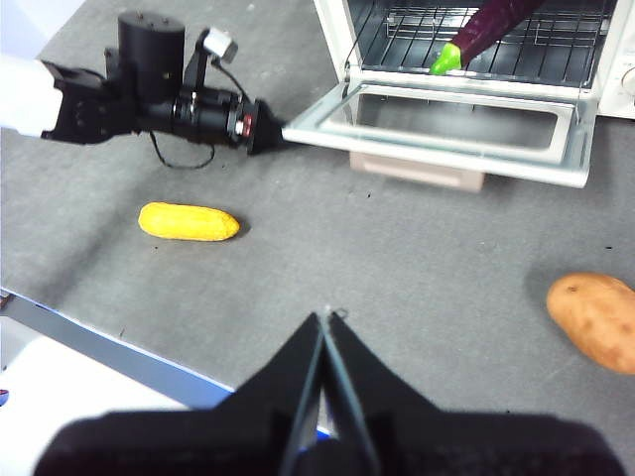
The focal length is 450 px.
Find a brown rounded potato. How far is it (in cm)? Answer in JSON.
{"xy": [595, 319], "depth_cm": 35.6}
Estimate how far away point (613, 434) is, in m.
0.361
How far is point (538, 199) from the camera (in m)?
0.474
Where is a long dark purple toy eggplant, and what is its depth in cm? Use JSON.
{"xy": [491, 30], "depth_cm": 44.2}
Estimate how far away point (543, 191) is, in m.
0.477
